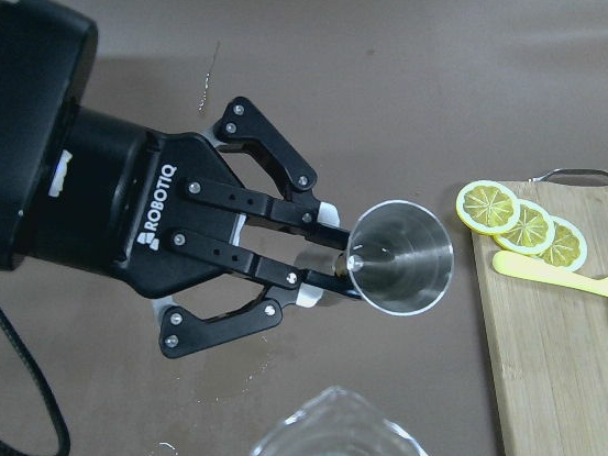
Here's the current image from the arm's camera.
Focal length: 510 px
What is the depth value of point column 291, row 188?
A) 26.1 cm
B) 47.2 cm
A) 26.1 cm

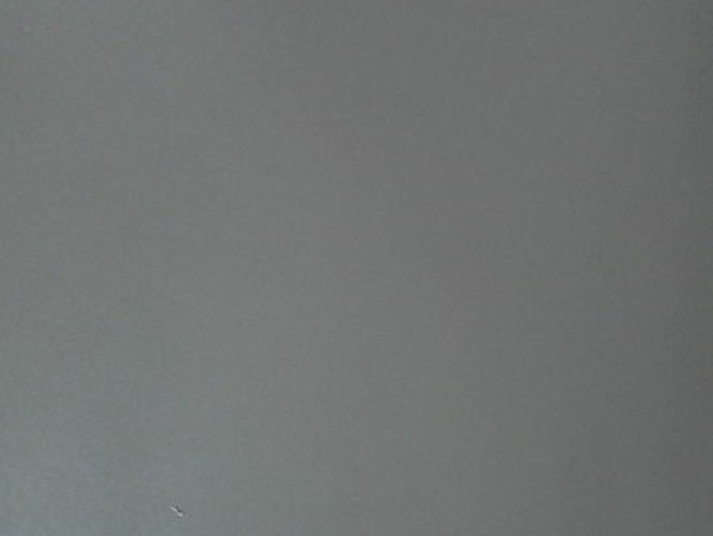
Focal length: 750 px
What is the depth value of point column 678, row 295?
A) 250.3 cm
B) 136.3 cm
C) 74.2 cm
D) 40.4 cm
D) 40.4 cm

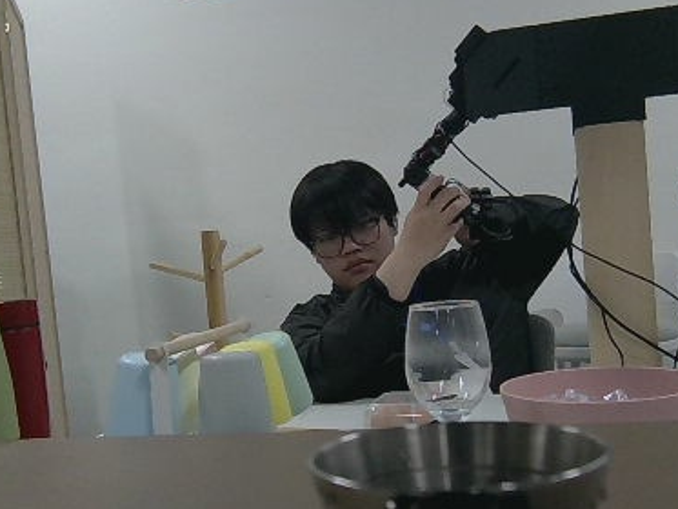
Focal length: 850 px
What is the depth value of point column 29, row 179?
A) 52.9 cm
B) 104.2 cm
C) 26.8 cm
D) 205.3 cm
D) 205.3 cm

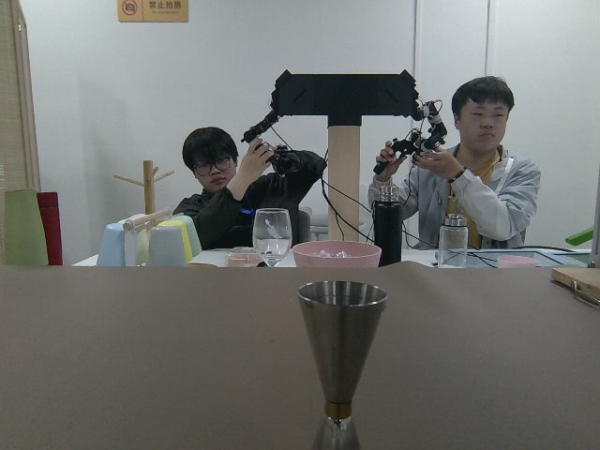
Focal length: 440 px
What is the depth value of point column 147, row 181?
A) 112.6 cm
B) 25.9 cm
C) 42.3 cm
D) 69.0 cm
A) 112.6 cm

